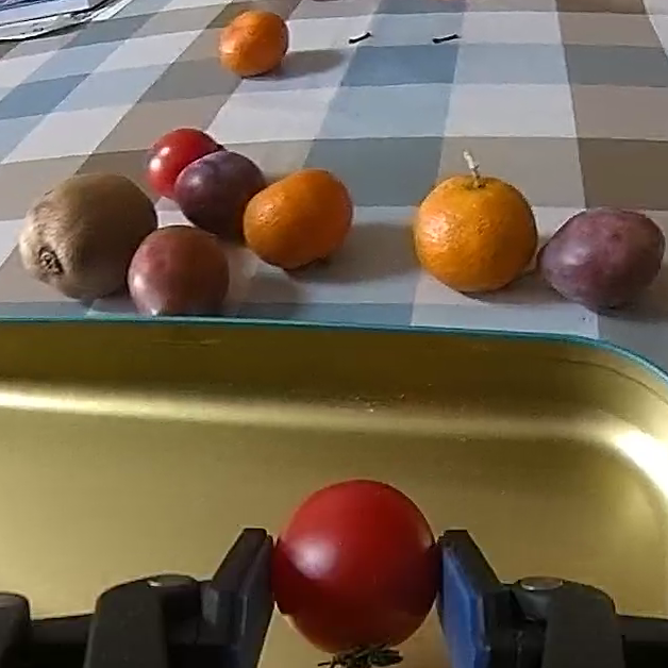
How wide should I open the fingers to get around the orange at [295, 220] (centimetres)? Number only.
4.0

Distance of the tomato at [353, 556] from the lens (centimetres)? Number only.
12.5

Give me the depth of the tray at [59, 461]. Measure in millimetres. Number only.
235

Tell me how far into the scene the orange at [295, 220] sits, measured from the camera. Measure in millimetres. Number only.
278

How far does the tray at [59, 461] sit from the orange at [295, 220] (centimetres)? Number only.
11.6

